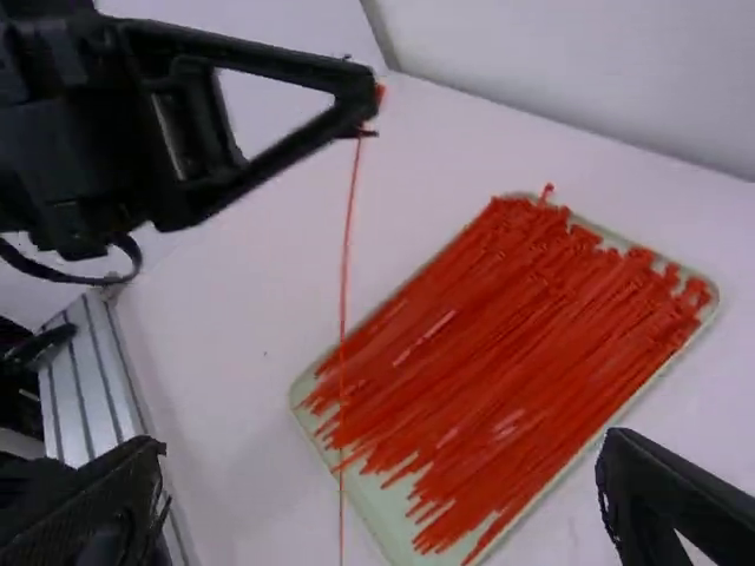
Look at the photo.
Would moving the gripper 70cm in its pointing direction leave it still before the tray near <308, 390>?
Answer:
No
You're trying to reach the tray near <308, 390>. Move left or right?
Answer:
Hmm, left.
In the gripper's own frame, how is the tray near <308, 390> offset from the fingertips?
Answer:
It's 8.1cm left, 25.7cm down and 34.6cm forward in the gripper's frame.
